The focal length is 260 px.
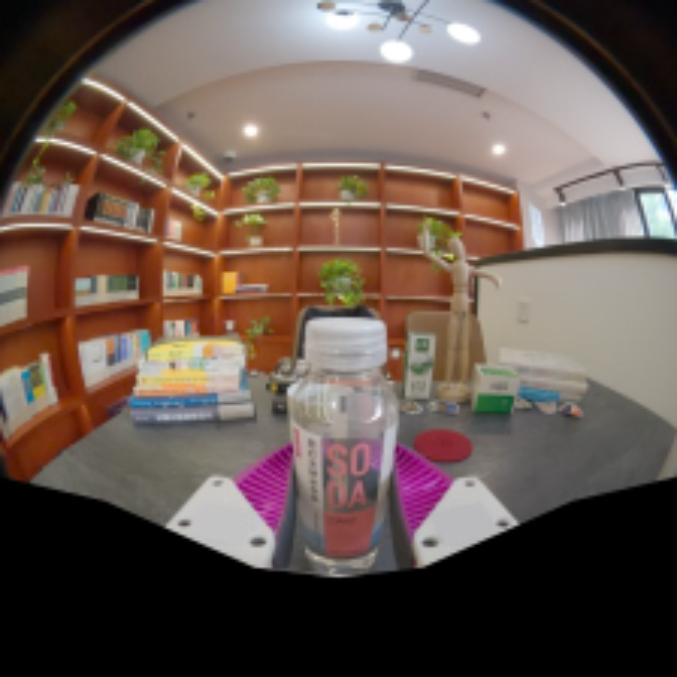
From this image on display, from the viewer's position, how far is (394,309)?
2.533 meters

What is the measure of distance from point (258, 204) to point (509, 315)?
2283mm

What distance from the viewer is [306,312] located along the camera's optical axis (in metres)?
1.142

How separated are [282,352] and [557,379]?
239.3 centimetres

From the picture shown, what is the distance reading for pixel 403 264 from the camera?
2.431m

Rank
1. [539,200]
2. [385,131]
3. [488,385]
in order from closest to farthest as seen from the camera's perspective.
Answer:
1. [488,385]
2. [385,131]
3. [539,200]

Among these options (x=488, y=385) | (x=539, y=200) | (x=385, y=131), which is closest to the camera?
(x=488, y=385)

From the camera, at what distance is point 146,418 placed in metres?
0.333

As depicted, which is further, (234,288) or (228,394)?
(234,288)

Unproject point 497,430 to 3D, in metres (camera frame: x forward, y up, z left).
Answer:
(0.353, -0.152, -0.255)

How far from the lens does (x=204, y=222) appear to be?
2.294m

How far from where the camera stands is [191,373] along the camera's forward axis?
416mm

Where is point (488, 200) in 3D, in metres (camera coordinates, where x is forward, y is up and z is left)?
(2.279, 1.500, -1.630)

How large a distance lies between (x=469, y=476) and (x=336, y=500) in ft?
0.808

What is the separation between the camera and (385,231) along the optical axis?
224.2cm

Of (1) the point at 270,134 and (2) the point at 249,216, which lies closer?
(1) the point at 270,134

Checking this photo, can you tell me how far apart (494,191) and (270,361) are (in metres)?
3.072

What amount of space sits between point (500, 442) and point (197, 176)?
2.560 meters

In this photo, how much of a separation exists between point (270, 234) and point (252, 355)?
120.5 cm

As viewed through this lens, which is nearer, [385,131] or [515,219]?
[385,131]

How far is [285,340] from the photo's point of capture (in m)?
2.523

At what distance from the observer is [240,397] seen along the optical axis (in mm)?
424

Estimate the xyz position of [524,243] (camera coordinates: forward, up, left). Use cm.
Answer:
(208.1, 96.1, -188.8)
